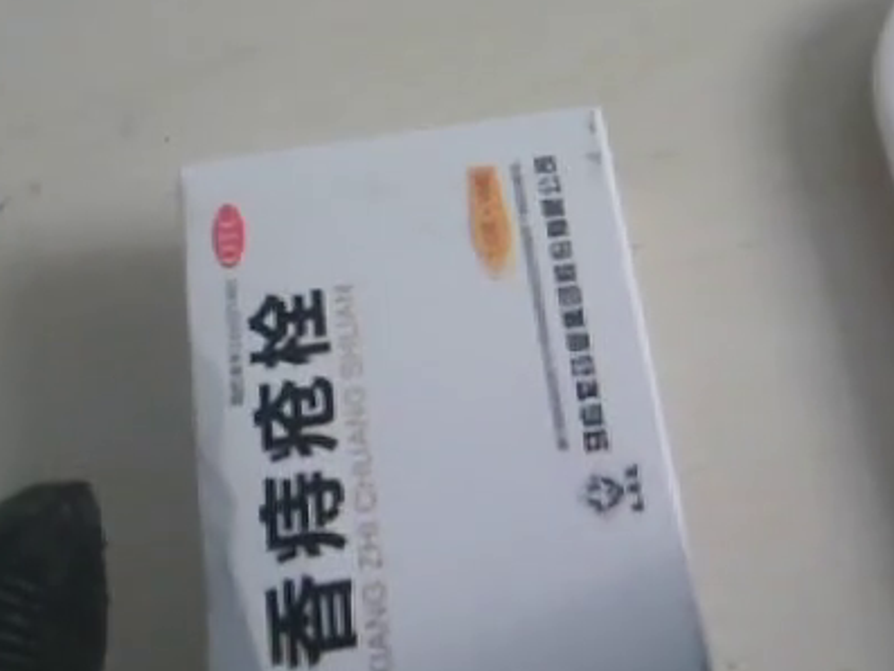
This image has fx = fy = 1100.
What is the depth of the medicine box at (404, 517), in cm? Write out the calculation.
Actual size: about 5.5 cm
Opposite edges: (206, 546), (674, 479)
Size in pixels = sqrt((674 - 206)^2 + (546 - 479)^2) = 473 px
Depth = focal length * actual size / size in pixels = 1100 * 5.5 / 473 = 12.8 cm
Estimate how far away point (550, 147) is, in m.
0.149
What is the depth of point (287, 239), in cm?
14.3
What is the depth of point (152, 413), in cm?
16.5
